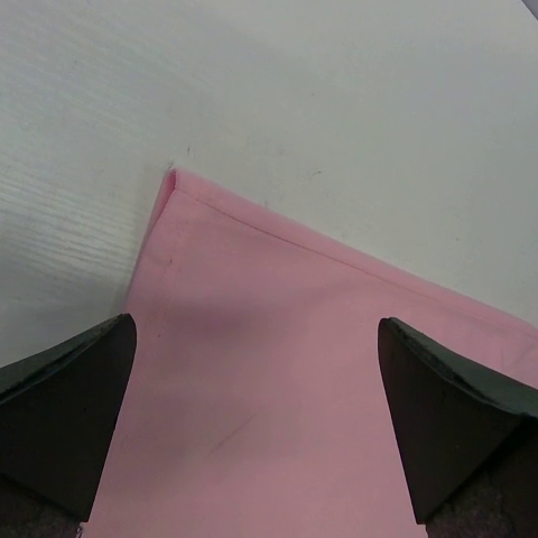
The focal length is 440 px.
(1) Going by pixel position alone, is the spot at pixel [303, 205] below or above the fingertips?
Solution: The spot at pixel [303, 205] appears above the fingertips in the 2D image.
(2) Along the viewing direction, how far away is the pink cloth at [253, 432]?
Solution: Roughly 8.9 in from the viewpoint.
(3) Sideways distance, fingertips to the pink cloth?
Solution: It comes to 0.2 in left.
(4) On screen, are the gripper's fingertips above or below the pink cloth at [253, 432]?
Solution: In the photo, the gripper's fingertips are above the pink cloth at [253, 432].
